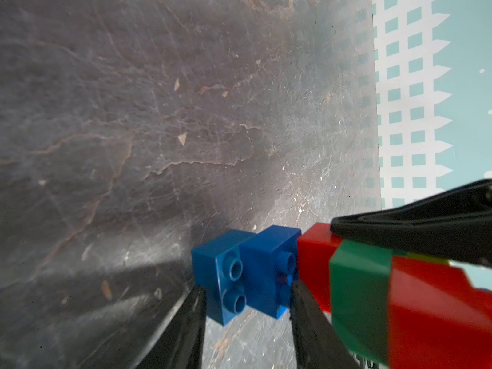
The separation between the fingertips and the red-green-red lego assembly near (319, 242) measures 4.2cm.
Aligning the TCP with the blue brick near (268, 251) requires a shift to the right.
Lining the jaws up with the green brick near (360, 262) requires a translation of 4.5cm right and 2.5cm up.
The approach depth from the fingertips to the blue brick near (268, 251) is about 1.1cm.
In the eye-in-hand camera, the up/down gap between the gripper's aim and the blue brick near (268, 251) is 1.4cm up.
